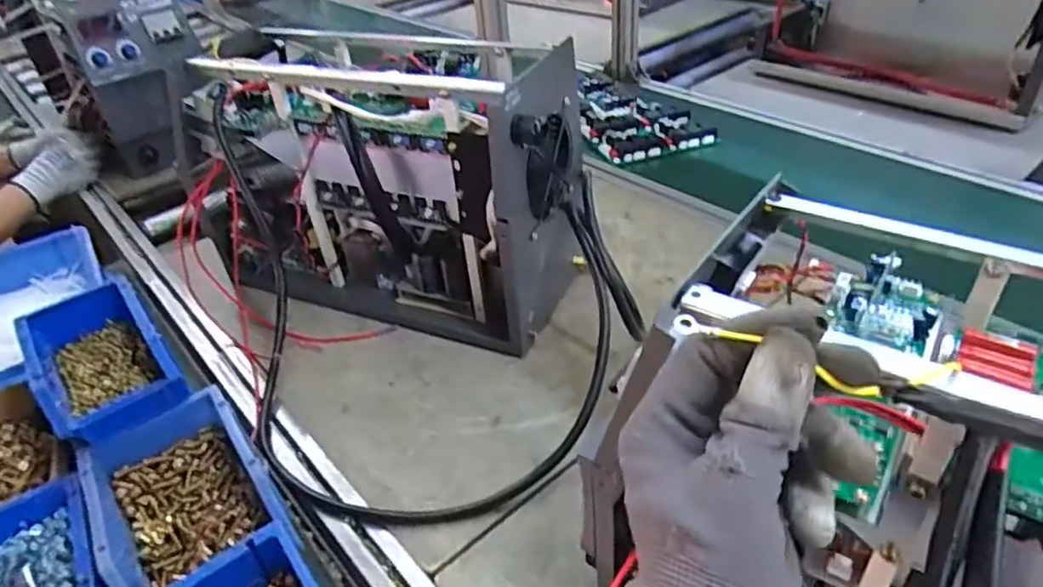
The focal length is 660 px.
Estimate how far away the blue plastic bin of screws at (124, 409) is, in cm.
60.9
